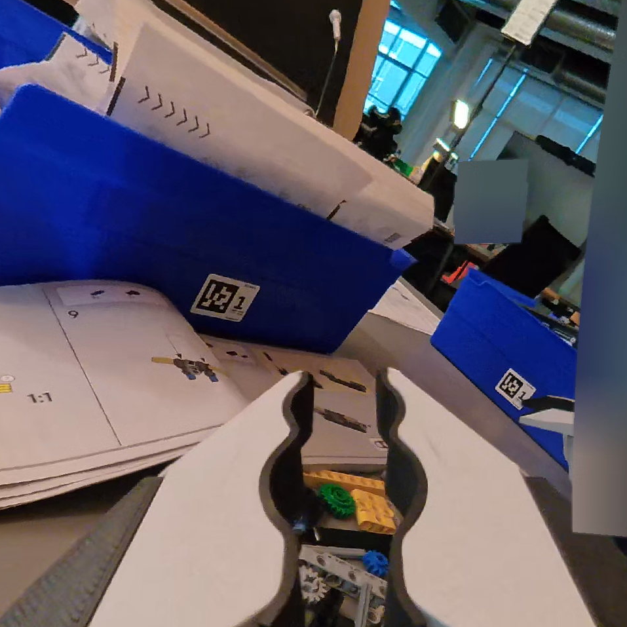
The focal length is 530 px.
camera to pixel [163, 475] distance pls
Use inches. Leave out the unit.
3.8
camera to pixel [151, 106] distance pls
Use inches. Leave out the unit.
10.6
camera to pixel [545, 588] distance pls
Use inches. Leave out the unit.
2.6
camera to pixel [68, 277] distance pls
Use inches. Leave out the unit.
11.4
